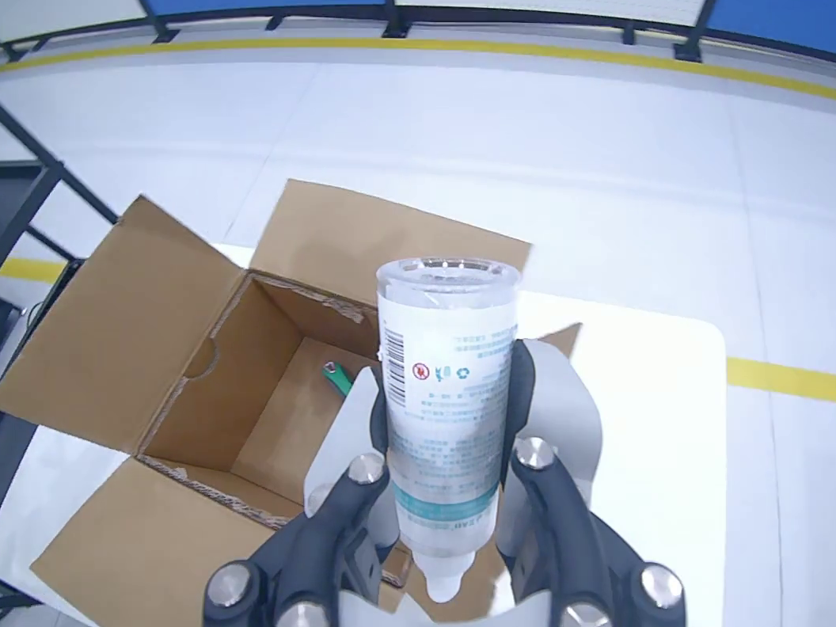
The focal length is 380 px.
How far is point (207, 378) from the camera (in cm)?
43.4
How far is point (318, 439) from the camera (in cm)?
52.4
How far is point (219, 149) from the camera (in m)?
1.63
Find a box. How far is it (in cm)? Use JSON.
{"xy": [176, 358], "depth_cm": 40.0}
